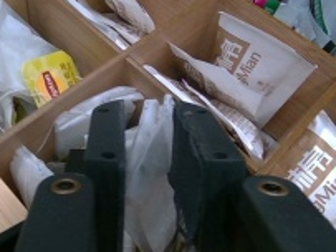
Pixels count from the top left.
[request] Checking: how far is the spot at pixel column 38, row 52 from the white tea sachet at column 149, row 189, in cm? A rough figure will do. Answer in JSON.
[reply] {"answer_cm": 9}
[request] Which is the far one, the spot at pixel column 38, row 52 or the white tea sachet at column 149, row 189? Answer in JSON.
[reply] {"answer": "spot at pixel column 38, row 52"}
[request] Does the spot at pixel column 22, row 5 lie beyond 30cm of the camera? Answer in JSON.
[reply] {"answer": false}
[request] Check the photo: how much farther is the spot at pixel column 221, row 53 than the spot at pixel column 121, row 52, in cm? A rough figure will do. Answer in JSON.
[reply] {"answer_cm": 4}
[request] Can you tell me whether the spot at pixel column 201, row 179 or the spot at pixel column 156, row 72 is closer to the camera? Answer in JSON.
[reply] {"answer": "spot at pixel column 201, row 179"}
